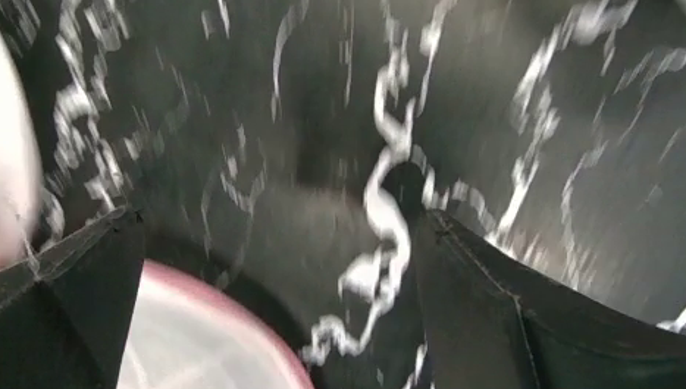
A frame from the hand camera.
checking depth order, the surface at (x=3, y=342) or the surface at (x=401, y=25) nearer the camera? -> the surface at (x=3, y=342)
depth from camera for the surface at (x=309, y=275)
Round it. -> approximately 10 in
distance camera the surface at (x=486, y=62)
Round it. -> approximately 9 in
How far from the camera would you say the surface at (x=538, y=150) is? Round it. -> approximately 10 in
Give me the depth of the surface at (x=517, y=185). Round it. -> approximately 10 in
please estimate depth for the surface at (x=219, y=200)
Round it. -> approximately 10 in
